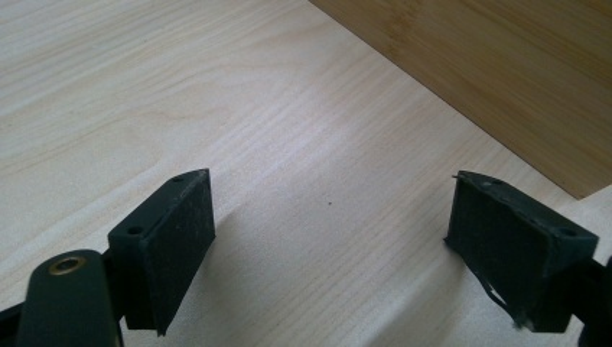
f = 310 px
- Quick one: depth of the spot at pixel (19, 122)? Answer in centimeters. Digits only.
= 12.6
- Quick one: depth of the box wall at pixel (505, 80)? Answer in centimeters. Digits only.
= 11.5
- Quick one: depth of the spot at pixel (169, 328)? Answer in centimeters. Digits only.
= 9.3
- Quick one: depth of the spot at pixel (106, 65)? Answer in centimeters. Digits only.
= 14.2
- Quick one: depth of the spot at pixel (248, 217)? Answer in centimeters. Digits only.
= 11.0
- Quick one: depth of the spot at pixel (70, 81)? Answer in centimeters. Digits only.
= 13.7
